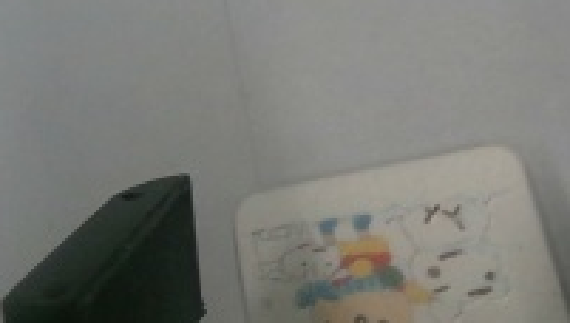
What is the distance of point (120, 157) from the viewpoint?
5.22 inches

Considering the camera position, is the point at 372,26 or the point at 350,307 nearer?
the point at 350,307

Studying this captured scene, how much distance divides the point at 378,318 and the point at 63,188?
0.07 meters

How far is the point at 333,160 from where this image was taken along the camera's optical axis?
12.6 cm

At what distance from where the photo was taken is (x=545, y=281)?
106mm

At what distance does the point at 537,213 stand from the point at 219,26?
0.259 ft

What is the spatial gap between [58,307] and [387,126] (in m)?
0.08

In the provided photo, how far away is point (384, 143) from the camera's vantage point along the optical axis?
126 mm

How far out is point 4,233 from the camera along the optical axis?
130 millimetres

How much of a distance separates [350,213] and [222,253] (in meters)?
0.03

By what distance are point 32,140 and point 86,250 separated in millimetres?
68

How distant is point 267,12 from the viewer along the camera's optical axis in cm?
14.0

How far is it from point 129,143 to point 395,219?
58 millimetres

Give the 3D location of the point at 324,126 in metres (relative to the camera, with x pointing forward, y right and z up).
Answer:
(0.129, 0.009, 0.007)

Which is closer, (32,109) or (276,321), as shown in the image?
(276,321)

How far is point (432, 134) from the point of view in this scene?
12.5 centimetres

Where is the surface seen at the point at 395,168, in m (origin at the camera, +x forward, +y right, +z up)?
(0.116, 0.021, -0.001)

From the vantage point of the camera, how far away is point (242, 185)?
127 millimetres

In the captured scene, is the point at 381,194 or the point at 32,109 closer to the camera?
the point at 381,194

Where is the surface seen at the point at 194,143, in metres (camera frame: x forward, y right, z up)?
(0.132, -0.018, 0.004)

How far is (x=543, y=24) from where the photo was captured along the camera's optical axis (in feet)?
0.43
